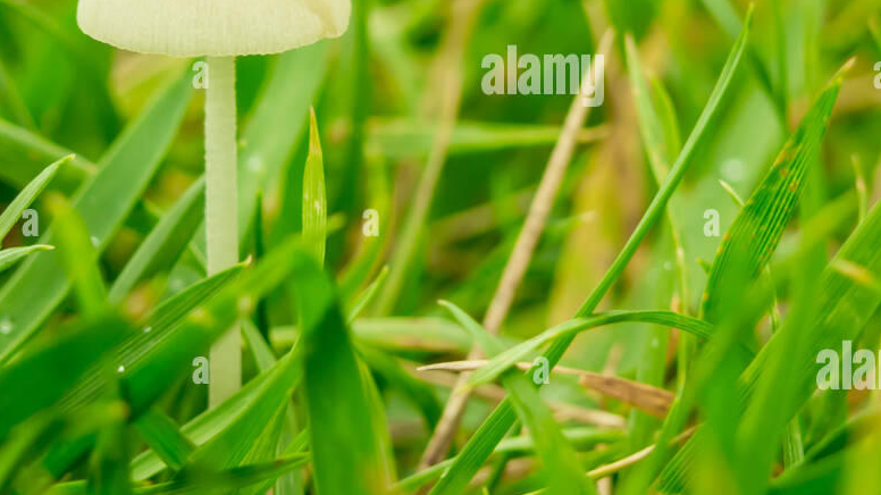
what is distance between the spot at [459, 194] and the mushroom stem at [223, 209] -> roughly 4.5 cm
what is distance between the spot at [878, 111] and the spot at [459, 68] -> roughly 4.5 cm
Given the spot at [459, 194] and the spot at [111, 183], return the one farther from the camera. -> The spot at [459, 194] is deeper.
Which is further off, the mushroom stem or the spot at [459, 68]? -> The spot at [459, 68] is further.
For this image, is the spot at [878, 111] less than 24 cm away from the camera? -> Yes
